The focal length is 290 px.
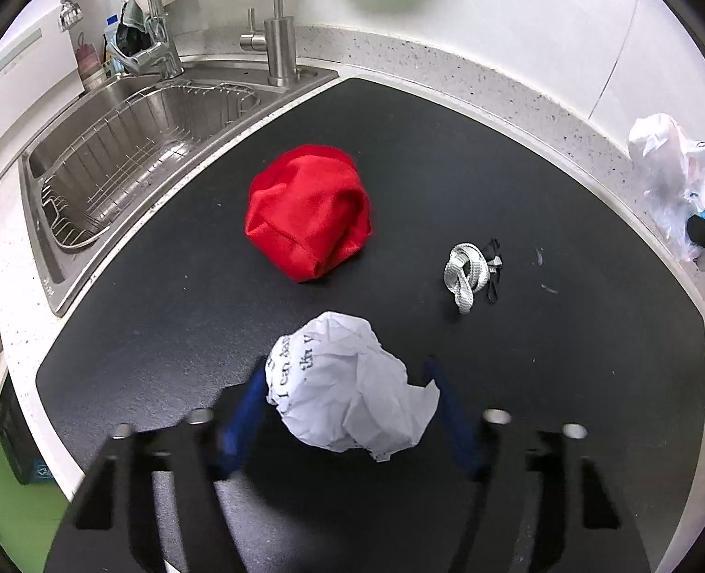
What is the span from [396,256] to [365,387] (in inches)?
3.77

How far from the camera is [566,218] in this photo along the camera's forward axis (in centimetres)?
19.9

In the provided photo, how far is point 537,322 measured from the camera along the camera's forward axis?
0.149 m

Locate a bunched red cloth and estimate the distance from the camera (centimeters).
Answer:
[309,211], 12.0 centimeters

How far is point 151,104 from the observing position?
323 mm

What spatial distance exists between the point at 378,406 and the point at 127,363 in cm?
14.0

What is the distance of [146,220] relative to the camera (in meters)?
0.166

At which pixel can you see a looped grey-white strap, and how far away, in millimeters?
(466, 272), 152 millimeters

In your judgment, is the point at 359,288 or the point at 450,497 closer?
the point at 450,497

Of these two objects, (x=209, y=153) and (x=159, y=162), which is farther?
(x=159, y=162)

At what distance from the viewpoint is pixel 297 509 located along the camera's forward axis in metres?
0.097

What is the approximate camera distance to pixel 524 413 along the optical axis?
0.123 meters

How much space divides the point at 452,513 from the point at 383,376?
9.0cm

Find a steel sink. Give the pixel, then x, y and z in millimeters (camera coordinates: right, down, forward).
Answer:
(128, 142), at (-395, -258, 339)

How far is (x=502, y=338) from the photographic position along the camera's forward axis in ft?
0.470

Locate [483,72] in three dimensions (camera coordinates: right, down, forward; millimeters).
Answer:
(157, -253, 240)

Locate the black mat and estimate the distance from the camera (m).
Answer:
(159, 313), 0.135 m

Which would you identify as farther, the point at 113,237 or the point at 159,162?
the point at 159,162

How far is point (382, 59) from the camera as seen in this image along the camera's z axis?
0.290 metres

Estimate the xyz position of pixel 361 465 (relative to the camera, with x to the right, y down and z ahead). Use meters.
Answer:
(0.005, 0.080, 0.110)

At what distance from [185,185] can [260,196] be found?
10.6 centimetres
